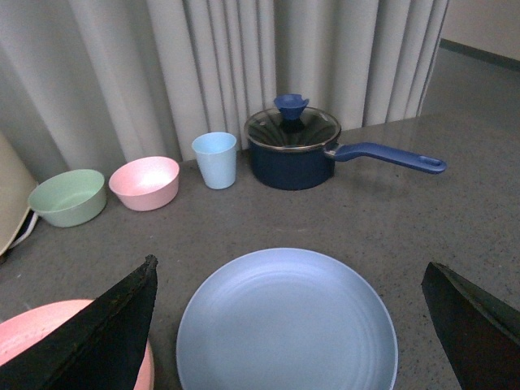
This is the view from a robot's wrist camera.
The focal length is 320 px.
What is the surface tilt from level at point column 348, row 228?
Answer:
About 0°
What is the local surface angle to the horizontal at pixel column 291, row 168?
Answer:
About 87°
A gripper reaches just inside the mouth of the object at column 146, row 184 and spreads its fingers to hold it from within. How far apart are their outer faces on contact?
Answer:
About 11.0 cm
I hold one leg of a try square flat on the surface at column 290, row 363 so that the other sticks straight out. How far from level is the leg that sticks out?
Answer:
About 89°
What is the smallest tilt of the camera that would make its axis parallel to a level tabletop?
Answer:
About 37°
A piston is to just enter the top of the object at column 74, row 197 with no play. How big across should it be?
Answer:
About 11.3 cm
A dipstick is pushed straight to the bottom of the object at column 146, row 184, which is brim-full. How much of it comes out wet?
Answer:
About 4.2 cm
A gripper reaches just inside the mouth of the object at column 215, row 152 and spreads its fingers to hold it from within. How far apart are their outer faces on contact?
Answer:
About 7.5 cm
